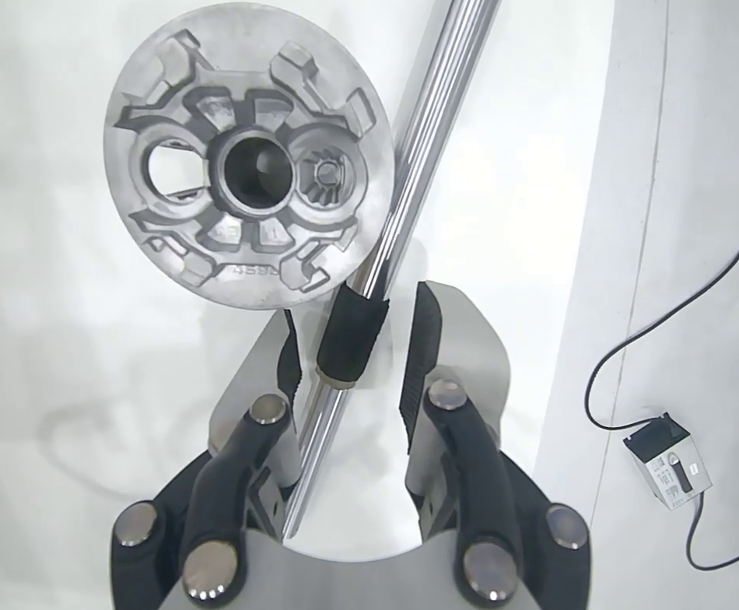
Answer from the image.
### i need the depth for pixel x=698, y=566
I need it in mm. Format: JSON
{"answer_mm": 1097}

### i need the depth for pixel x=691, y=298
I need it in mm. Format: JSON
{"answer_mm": 779}

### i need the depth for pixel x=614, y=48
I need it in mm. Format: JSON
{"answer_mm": 625}

